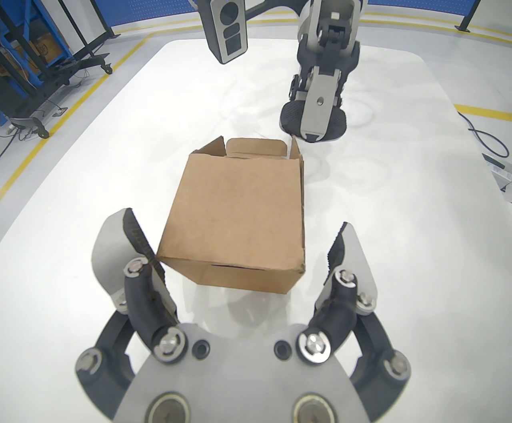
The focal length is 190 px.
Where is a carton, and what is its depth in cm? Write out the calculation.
Position in the image: (240, 216)
Opposite edges: (170, 212), (303, 217)
Span in pixels = √((303 − 170)² + (217 − 212)²) = 133 px
True span ≈ 7.9 cm
Distance from the camera = focal length × true span ÷ span in pixels = 190 × 7.9 ÷ 133 = 11.3 cm
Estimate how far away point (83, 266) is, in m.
0.187
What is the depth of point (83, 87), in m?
1.797
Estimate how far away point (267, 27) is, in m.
2.081
